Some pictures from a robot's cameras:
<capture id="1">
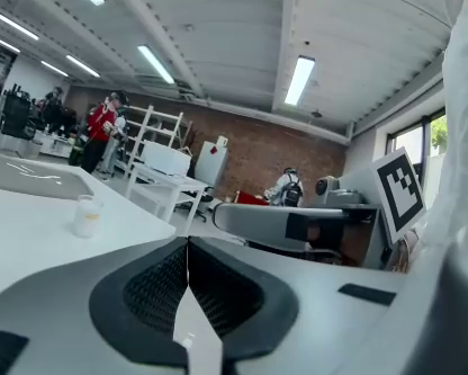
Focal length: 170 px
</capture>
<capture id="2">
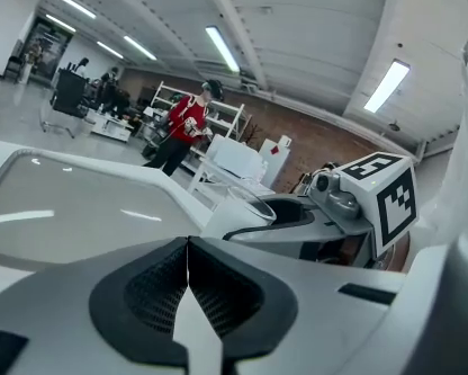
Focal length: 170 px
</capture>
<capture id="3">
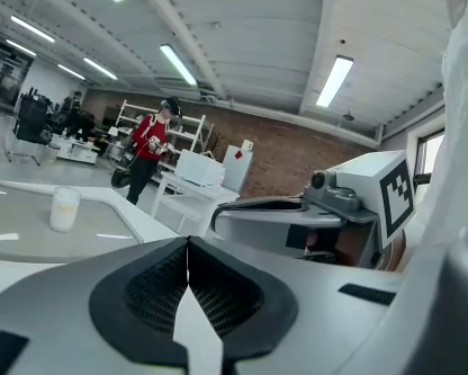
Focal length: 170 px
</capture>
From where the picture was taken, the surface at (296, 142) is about 3.87m away.
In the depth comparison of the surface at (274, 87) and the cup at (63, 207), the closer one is the cup at (63, 207).
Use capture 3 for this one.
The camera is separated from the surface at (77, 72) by 3.09m.
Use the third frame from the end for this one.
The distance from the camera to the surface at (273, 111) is 3.83m.
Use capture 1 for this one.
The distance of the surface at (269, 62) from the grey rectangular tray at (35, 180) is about 3.17m.
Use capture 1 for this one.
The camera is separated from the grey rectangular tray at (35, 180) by 0.30m.
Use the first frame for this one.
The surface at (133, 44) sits 2.33m from the camera.
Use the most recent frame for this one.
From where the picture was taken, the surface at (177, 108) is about 1.53m away.
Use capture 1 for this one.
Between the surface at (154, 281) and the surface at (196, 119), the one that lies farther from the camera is the surface at (196, 119).
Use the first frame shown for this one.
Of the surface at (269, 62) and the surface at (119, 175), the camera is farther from the surface at (119, 175).
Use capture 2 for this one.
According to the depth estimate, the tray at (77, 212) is 0.19m from the camera.
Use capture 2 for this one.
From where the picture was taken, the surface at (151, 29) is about 2.76m away.
